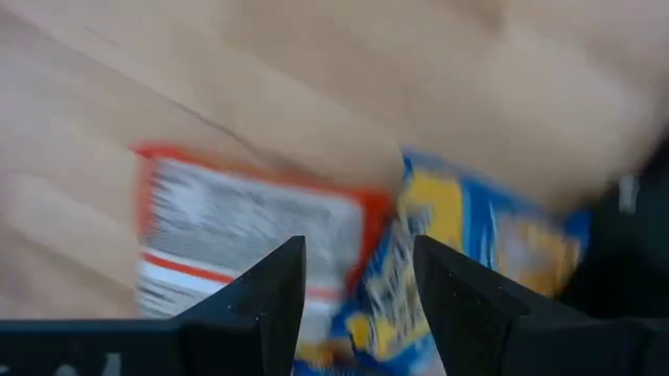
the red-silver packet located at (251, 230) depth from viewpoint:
19 cm
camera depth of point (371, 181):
22 cm
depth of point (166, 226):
19 cm
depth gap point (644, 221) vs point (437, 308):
10 cm
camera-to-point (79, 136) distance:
22 cm
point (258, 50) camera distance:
21 cm
